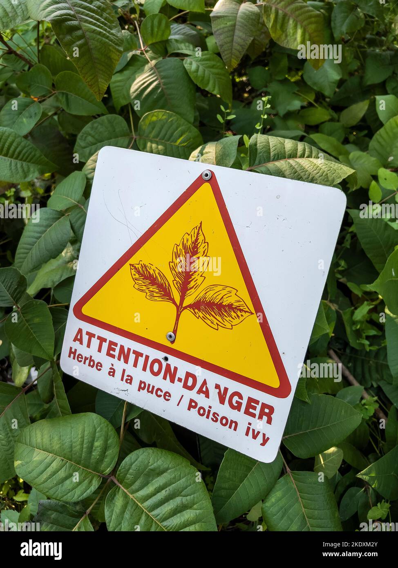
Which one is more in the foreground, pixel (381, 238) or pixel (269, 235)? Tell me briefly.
Pixel (269, 235), I think.
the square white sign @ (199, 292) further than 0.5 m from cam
Yes.
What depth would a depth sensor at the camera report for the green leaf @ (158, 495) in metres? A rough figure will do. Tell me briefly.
It's roughly 0.61 m from the lens.
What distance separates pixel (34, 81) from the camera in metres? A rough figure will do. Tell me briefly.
0.81 m from the camera.
